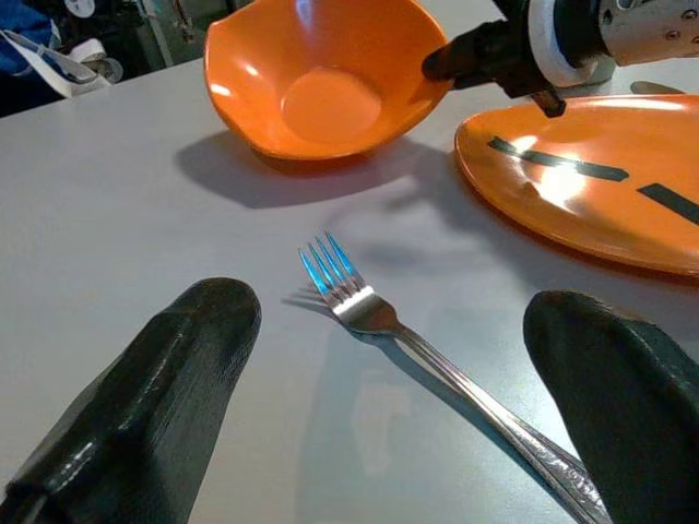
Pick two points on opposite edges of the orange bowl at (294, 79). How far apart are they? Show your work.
True size ≈ 17.5 cm
Edge pixels: (205, 79), (425, 79)
Size in the image = 425 - 205 = 220 px
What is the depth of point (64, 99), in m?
0.548
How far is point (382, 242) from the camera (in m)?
0.274
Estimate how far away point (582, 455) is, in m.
0.081
